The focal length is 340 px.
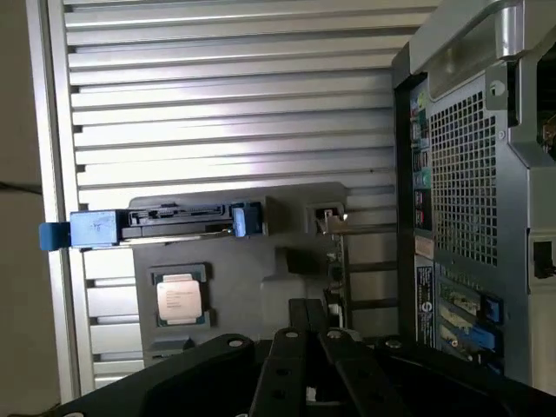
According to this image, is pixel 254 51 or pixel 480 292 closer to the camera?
pixel 480 292

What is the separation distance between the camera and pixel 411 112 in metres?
0.321

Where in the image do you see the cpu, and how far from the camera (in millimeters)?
(180,301), 328 millimeters

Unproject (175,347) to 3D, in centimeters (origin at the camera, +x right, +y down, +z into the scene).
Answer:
(-9.8, 13.1, 32.8)

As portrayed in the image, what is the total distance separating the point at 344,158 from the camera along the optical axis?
0.347 metres

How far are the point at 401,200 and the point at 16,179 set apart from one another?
1.329 m

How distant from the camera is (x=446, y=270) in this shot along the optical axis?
27.0 cm

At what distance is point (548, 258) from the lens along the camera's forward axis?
0.590 ft

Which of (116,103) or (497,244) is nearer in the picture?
(497,244)

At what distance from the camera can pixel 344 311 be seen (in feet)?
0.906

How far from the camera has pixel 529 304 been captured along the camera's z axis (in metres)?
0.180

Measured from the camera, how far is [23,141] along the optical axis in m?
1.160

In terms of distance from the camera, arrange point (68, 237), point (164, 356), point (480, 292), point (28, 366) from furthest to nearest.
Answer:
point (28, 366) > point (164, 356) > point (480, 292) > point (68, 237)

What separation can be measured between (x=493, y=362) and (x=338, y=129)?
23.4 cm

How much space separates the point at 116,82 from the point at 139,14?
0.236ft

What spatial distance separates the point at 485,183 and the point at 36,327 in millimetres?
1423

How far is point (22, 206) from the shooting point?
1.155 meters

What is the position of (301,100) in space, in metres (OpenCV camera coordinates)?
(0.024, -0.113, 0.343)
